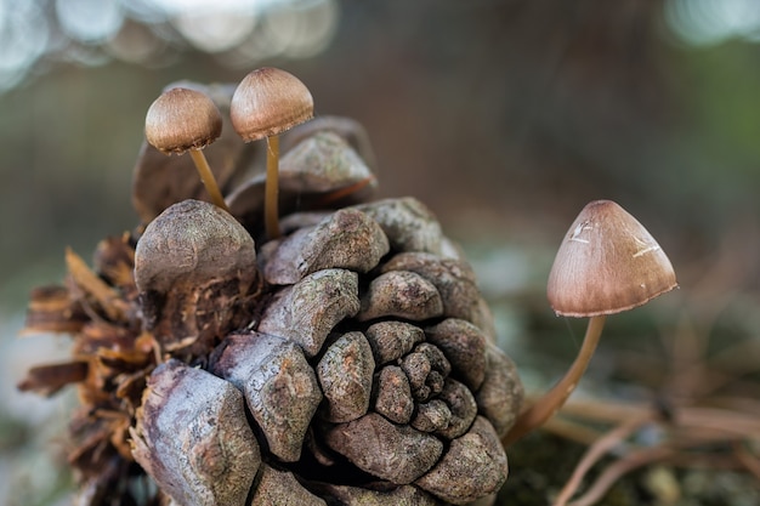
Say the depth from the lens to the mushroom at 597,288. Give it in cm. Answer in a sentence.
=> The mushroom at 597,288 has a depth from the camera of 11.3 centimeters.
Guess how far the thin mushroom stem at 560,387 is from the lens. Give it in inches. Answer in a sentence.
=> Along the camera's viewing axis, the thin mushroom stem at 560,387 is 5.2 inches out.
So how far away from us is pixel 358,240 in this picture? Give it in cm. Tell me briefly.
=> The camera sees pixel 358,240 at a depth of 12.0 centimeters.
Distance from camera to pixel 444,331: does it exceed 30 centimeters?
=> No
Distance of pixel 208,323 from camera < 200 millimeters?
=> Yes
